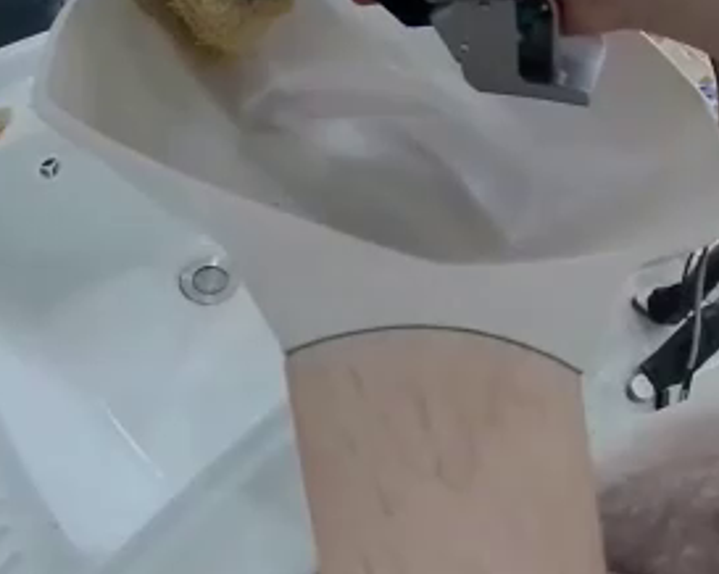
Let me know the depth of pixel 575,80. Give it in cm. Estimated at 14 cm.
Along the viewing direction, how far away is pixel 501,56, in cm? It's about 15 cm away.
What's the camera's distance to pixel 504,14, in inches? Somewhere near 5 in.
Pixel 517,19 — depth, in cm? Close to 13 cm.
